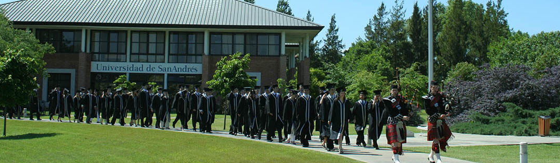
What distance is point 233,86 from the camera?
854 inches

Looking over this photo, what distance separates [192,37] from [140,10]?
192 inches

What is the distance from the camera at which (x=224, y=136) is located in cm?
1661

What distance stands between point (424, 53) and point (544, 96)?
3801cm

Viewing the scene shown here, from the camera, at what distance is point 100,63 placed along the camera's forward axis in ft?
124

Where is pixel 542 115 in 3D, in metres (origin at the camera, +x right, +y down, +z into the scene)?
(11.03, 1.44, 20.84)

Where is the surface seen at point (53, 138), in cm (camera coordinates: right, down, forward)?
(-649, 164, 1439)

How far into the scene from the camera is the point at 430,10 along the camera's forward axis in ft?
61.1

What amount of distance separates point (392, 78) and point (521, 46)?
1462cm

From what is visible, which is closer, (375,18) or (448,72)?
(448,72)

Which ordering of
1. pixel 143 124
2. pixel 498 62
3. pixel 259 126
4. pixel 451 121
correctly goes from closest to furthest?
pixel 259 126, pixel 143 124, pixel 451 121, pixel 498 62

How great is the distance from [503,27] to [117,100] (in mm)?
57243

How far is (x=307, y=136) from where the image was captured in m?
13.7

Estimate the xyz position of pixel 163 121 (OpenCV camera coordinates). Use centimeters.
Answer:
(-464, 162, 1998)

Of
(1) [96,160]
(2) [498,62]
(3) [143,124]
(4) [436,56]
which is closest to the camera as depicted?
(1) [96,160]

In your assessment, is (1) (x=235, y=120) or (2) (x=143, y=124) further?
(2) (x=143, y=124)

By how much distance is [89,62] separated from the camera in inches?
1478

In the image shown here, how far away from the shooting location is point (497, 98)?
79.3 feet

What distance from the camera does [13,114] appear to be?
2487cm

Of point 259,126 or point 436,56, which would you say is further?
point 436,56

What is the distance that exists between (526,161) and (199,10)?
32.8m

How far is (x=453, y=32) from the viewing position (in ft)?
187

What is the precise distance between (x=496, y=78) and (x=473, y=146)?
11.1 meters
